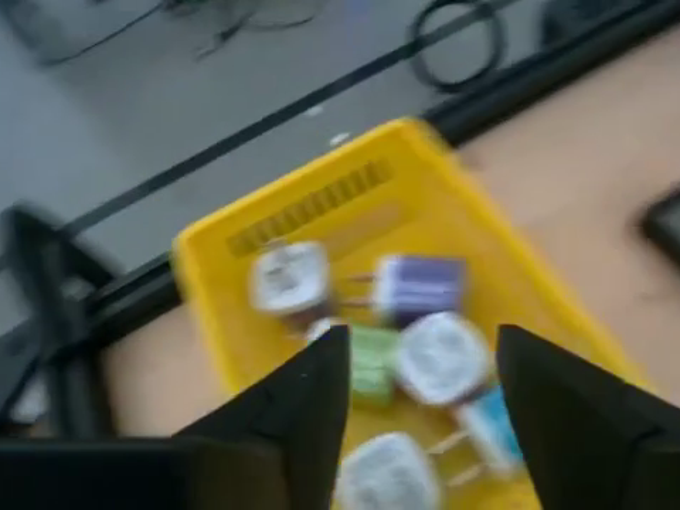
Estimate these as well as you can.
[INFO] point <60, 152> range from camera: 1.72 m
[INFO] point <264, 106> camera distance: 1.58 m
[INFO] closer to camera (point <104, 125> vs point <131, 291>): point <131, 291>
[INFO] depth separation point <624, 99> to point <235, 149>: 1.26 m
